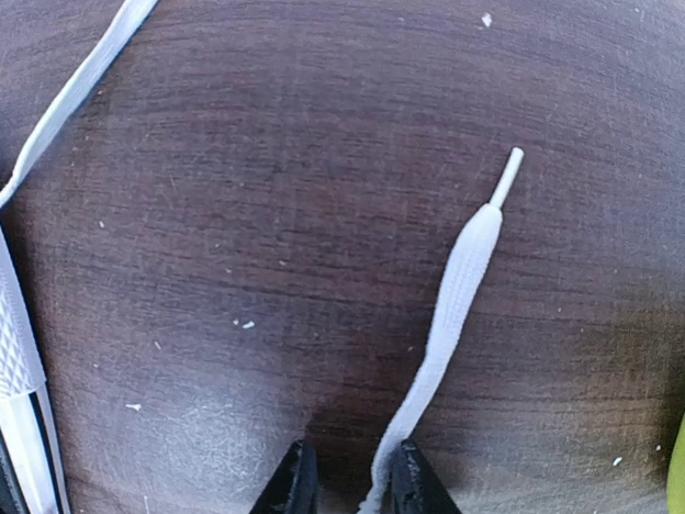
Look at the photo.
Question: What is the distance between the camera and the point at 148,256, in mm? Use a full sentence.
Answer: In camera coordinates, the point at 148,256 has a depth of 95 mm.

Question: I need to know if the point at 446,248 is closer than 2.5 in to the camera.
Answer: Nope.

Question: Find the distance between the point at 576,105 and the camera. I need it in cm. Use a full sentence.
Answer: Relative to the camera, the point at 576,105 sits at a depth of 9.1 cm.

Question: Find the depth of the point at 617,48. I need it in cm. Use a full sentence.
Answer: In camera coordinates, the point at 617,48 has a depth of 8.9 cm.

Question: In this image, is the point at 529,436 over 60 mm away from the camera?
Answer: Yep.

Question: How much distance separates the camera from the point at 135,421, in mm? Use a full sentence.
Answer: The camera is separated from the point at 135,421 by 96 mm.

